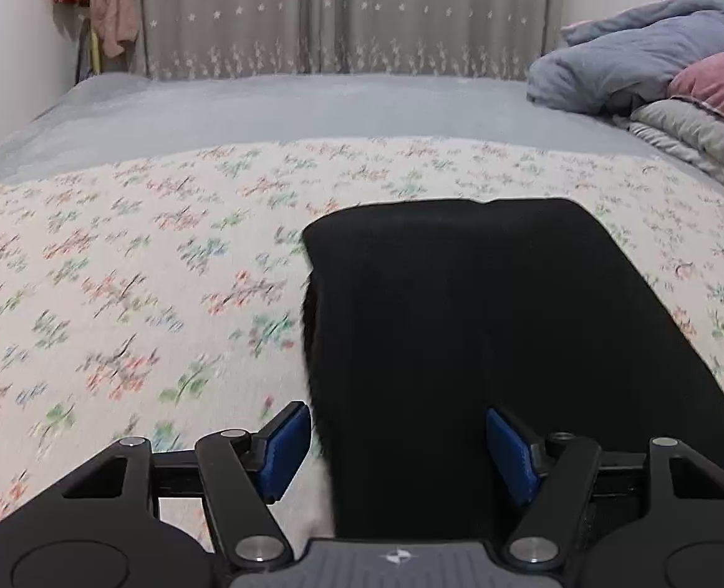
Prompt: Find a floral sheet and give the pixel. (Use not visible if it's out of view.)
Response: <101, 280>

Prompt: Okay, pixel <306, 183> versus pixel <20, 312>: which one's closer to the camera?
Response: pixel <20, 312>

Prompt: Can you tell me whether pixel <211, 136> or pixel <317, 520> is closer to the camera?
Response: pixel <317, 520>

